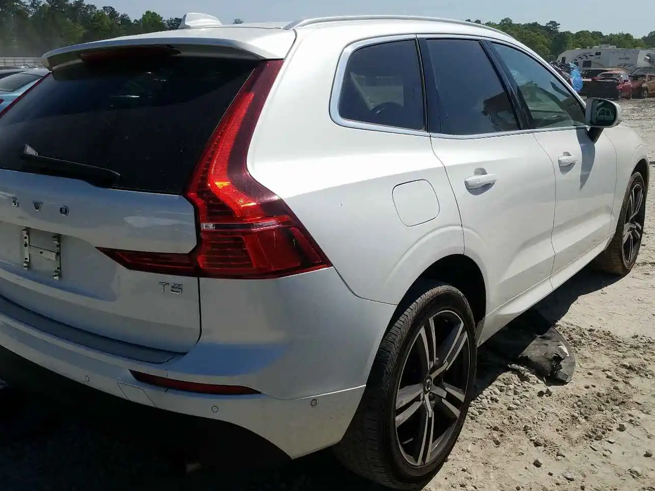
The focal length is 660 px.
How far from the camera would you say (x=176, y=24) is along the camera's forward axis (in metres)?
3.16

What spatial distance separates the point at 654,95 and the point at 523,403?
38.9 metres

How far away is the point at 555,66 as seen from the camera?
109 ft

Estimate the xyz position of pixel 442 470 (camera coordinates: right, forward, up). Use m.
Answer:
(0.50, 2.90, -0.98)

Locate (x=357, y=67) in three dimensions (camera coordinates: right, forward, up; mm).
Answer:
(117, 2576, 687)

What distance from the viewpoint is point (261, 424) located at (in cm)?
205

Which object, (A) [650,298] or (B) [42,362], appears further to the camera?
(A) [650,298]

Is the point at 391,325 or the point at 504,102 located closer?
the point at 391,325

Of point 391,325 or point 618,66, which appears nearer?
point 391,325

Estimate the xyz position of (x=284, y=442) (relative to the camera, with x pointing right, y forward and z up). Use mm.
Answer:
(-139, 2122, -632)

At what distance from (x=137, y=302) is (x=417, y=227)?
103cm

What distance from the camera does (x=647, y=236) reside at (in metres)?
6.71

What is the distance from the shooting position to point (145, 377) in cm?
203

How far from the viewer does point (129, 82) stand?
237cm

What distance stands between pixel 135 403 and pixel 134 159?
0.77 metres

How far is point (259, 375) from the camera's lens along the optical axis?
2.00 m

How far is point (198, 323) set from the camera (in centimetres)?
200

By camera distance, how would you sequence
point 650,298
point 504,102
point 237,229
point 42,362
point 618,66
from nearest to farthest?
point 237,229 < point 42,362 < point 504,102 < point 650,298 < point 618,66

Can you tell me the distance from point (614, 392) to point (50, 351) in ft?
9.35

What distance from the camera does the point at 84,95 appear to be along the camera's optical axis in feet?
8.06

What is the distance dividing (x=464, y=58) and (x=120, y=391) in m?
2.25

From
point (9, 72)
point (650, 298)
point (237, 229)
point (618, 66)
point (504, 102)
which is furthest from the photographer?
point (618, 66)

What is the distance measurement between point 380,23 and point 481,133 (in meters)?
0.71
